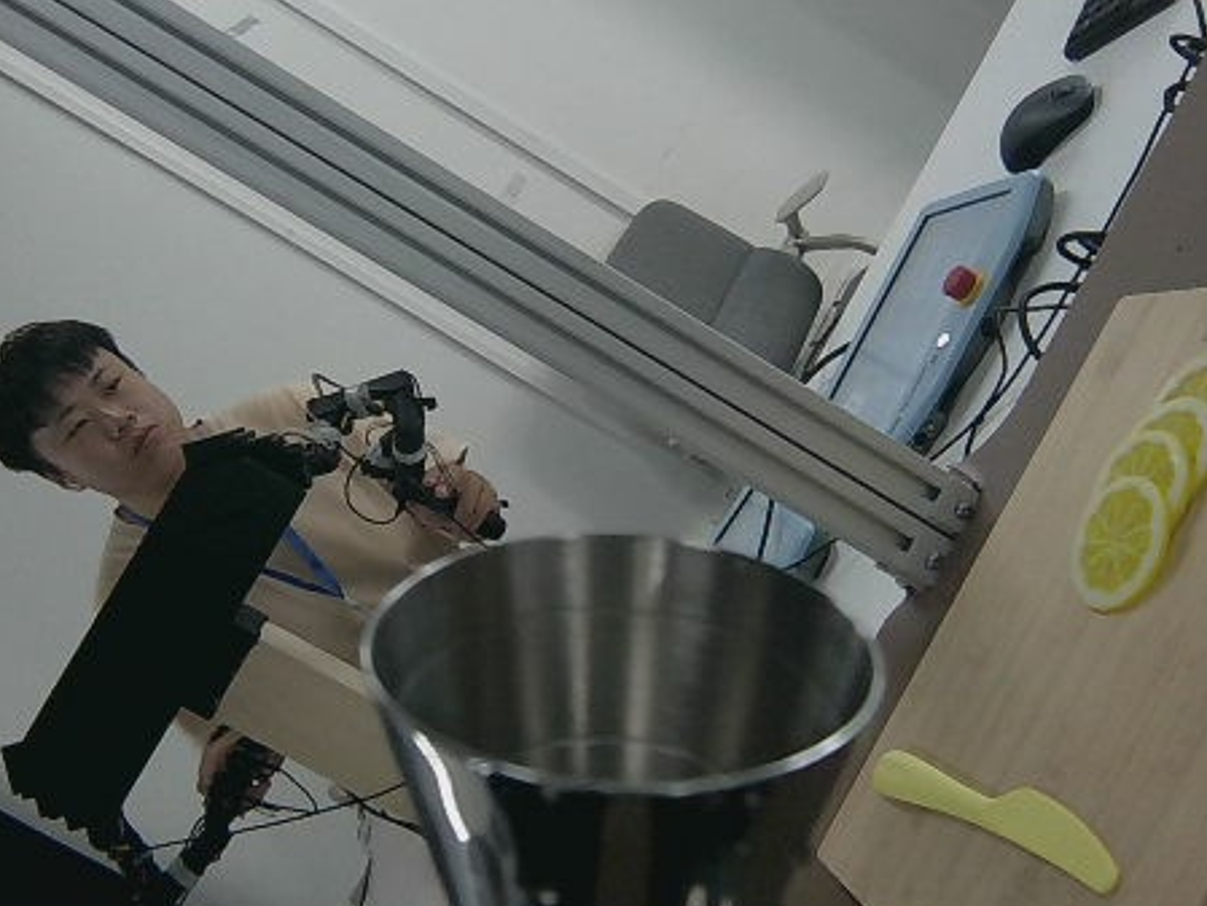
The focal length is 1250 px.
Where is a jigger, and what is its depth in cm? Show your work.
Location: (581, 869)
Edges: (409, 782), (831, 782)
Size in the image = 831 − 409 = 422 px
True size ≈ 6.5 cm
Depth = focal length × true size ÷ size in the image = 1250 × 6.5 ÷ 422 = 19.3 cm
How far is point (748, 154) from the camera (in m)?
2.738
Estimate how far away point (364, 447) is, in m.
1.377
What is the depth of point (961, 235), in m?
1.141
